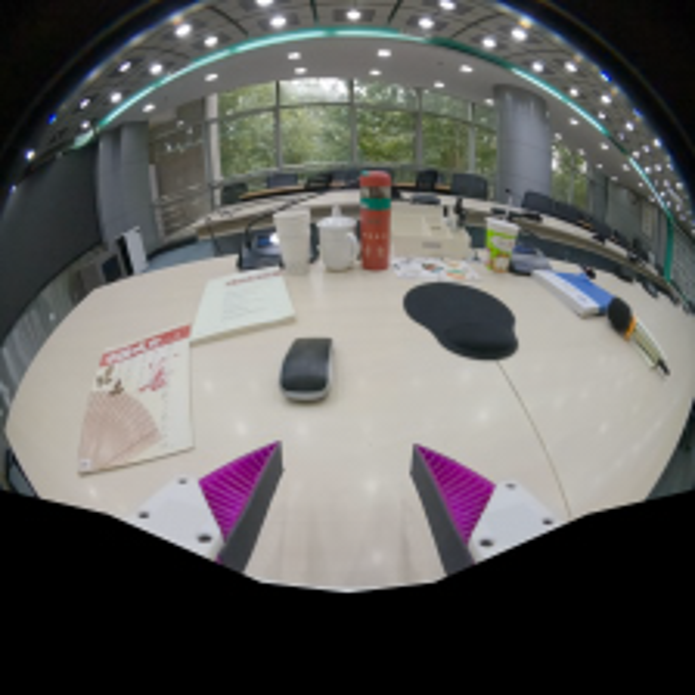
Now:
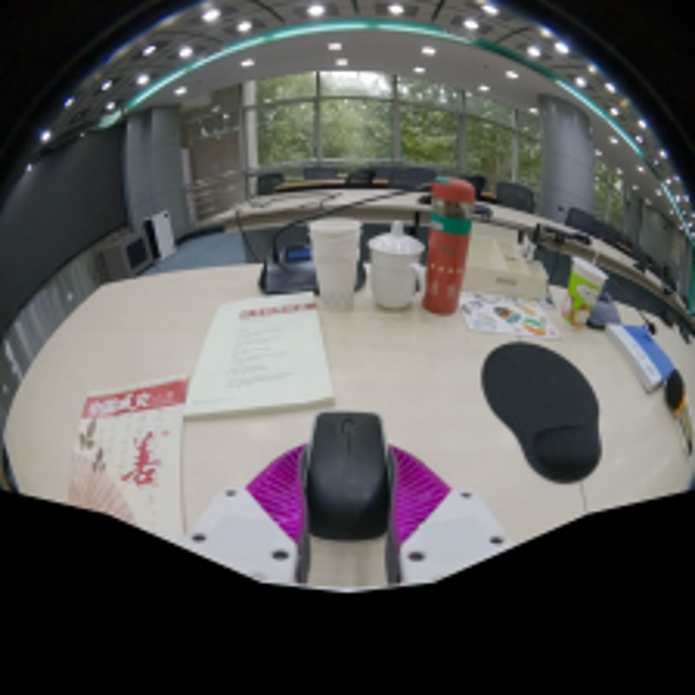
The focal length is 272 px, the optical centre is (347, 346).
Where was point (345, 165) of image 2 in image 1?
[306, 171]
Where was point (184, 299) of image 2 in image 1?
[177, 283]
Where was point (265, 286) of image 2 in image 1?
[241, 266]
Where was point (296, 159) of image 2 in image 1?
[258, 168]
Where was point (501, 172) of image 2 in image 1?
[460, 165]
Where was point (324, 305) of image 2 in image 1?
[287, 272]
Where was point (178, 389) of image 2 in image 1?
[183, 330]
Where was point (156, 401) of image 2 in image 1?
[166, 341]
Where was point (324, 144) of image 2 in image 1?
[284, 151]
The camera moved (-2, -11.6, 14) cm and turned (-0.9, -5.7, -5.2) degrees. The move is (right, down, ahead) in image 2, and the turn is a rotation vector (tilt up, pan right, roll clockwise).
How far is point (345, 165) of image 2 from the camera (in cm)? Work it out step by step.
In image 1: (306, 171)
Lens distortion: too large to triangulate
Estimated depth ≈ 421.2 cm
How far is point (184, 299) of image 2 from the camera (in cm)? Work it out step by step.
In image 1: (177, 283)
Lens distortion: too large to triangulate
Estimated depth ≈ 52.3 cm
